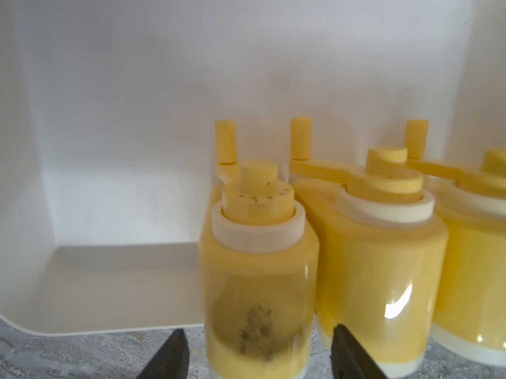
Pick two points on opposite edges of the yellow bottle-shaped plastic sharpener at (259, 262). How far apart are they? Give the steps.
True span ≈ 4.0 cm
Endpoints: (200, 258), (316, 267)
Span in pixels = √((316 − 200)² + (267 − 258)²) = 116 px
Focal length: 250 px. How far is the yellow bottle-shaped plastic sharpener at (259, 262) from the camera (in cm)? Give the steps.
Depth = focal length × true span / span in pixels = 250 × 4.0 / 116 = 8.6 cm
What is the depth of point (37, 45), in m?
0.12
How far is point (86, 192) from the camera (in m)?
0.15
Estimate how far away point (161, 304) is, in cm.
14.4
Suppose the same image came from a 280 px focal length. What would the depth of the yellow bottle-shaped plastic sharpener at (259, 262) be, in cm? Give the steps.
Depth = focal length × true span / span in pixels = 280 × 4.0 / 116 = 9.7 cm
